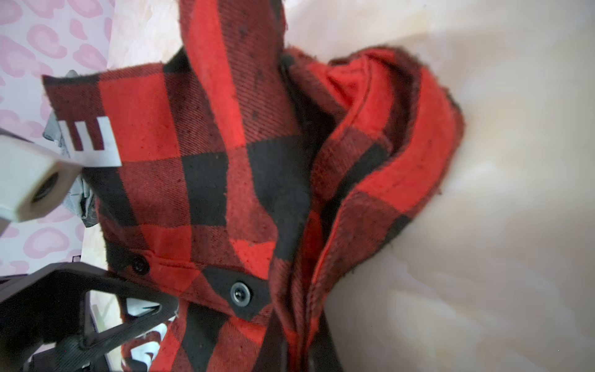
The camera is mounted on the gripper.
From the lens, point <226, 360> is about 0.110 metres away.
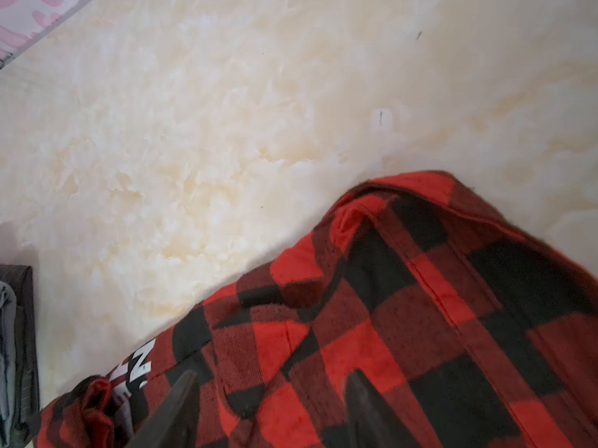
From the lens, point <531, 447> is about 0.139 metres away.
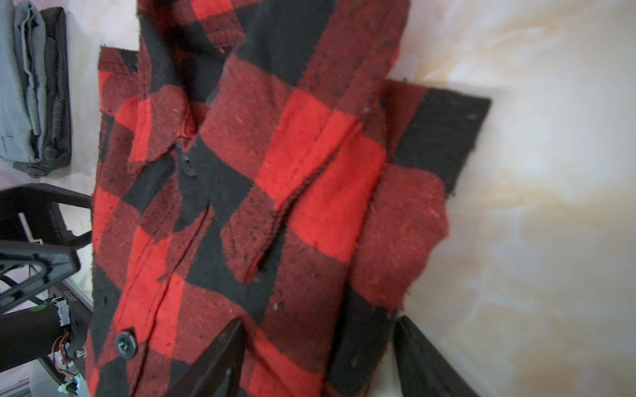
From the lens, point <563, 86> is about 0.069 metres away.
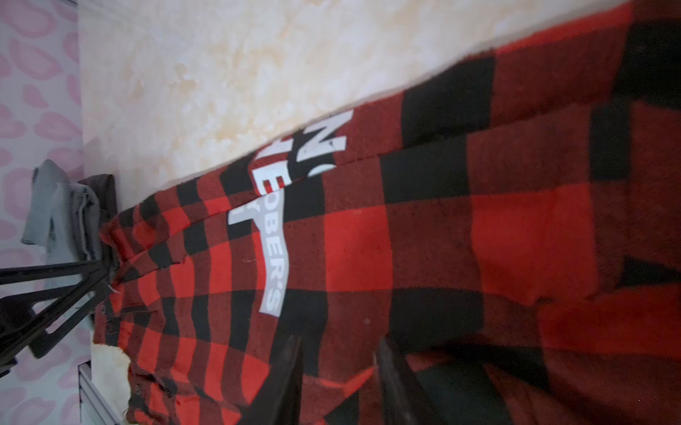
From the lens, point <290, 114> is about 0.175 metres away.
